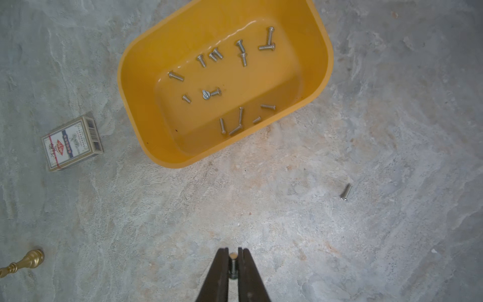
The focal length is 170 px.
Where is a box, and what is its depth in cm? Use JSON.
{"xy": [136, 60], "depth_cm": 22.1}
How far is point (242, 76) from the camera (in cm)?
24.9
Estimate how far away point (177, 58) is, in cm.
25.1
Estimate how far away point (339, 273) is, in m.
0.235
